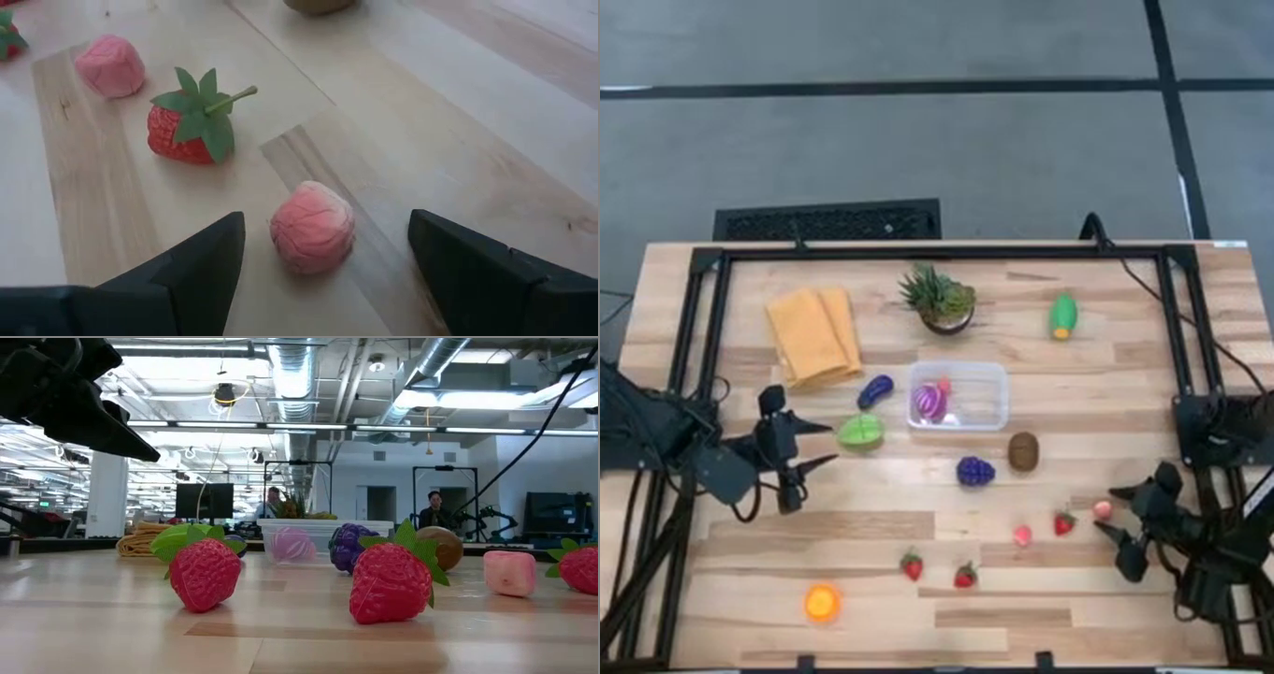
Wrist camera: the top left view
| approach-axis distance from the fingertips to the strawberry at (x=191, y=132) (mm) | 21 |
| forward fingertip travel left to the pink toy at (x=110, y=65) (mm) | 63 |
| wrist-cam vertical offset from the gripper axis to the strawberry at (x=191, y=132) (mm) | 28 up |
| claw alignment to the pink toy at (x=110, y=65) (mm) | 105 to the left, then 52 up |
| side shift to align with the pale red round toy at (x=313, y=226) (mm) | 6 to the left |
| left or right from the fingertips to the strawberry at (x=191, y=132) | left |
